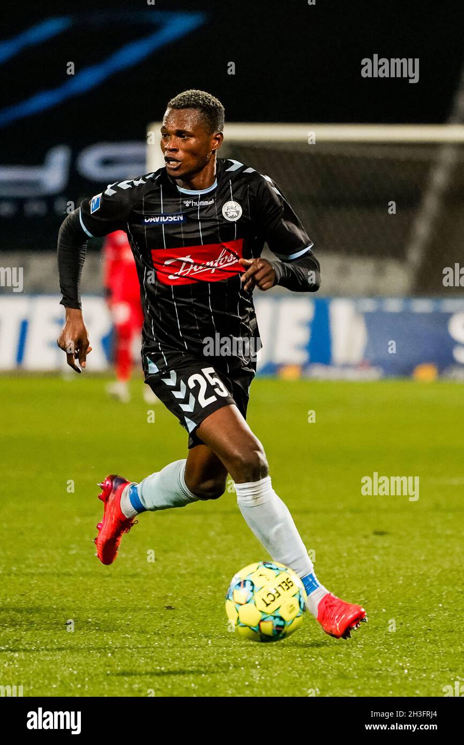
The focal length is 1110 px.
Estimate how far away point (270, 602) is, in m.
3.662
